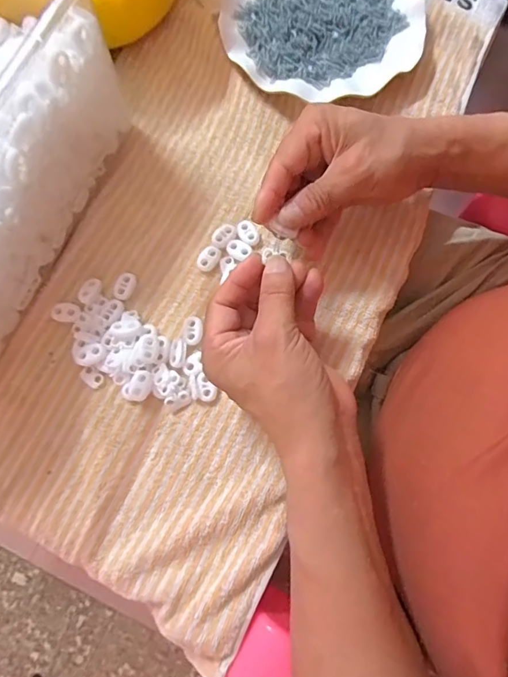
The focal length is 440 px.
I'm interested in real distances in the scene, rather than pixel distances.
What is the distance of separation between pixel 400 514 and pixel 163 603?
0.17 m

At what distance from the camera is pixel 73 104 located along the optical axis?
308mm

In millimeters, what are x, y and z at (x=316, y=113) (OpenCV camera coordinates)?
(43, -151, 281)

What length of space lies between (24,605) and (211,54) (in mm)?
904

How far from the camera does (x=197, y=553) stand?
32.2 cm

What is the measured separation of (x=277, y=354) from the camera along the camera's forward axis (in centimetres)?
25.5

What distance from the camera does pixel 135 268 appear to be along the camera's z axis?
0.37m

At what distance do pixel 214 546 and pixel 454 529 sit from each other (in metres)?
0.16

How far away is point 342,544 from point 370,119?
26.2 centimetres

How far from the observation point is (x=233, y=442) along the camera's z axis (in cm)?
33.5

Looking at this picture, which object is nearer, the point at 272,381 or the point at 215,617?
the point at 272,381

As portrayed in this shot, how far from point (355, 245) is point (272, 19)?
22.9cm

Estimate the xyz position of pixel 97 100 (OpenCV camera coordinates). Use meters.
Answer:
(-0.113, -0.177, 0.331)

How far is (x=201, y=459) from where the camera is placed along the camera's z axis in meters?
0.34

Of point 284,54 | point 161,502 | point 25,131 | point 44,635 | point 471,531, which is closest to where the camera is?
point 471,531

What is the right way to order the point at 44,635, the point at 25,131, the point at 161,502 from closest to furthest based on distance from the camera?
the point at 25,131, the point at 161,502, the point at 44,635

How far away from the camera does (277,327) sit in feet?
0.85

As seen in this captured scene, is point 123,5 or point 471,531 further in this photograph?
point 123,5

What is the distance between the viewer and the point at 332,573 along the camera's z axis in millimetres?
249

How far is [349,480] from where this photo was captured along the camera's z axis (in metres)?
0.26

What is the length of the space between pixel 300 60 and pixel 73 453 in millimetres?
377

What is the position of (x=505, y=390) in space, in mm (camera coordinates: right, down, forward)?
(153, 31, 252)

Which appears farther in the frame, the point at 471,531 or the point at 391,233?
the point at 391,233
